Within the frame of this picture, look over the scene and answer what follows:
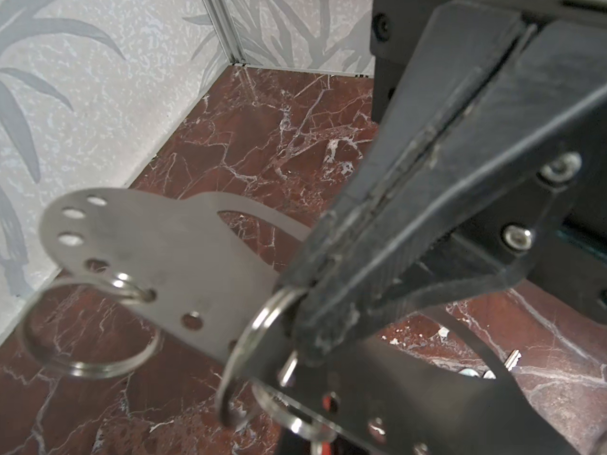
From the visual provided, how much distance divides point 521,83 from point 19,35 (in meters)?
0.615

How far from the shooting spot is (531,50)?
6.0 centimetres

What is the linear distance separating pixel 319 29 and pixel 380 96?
25.43 inches

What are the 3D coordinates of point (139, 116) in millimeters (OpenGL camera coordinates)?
(-310, 199, -624)

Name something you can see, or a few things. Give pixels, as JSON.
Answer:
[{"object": "keyring", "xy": [165, 243]}, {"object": "split ring", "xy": [247, 342]}]

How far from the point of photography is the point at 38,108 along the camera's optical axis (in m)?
0.487

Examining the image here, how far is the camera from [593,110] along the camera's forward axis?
53 mm

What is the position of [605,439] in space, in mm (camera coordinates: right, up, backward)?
(265, -174, -272)

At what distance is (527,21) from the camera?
0.216ft

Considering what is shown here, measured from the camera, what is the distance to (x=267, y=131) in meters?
0.589

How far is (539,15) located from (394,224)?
5.6 centimetres

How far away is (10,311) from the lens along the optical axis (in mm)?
515

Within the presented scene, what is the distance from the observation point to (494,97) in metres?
0.058

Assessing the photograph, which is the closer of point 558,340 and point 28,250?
point 558,340

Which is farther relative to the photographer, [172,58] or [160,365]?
[172,58]

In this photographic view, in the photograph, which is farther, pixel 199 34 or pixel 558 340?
pixel 199 34

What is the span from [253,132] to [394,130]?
0.564 metres

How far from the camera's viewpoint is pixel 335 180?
49.4 cm
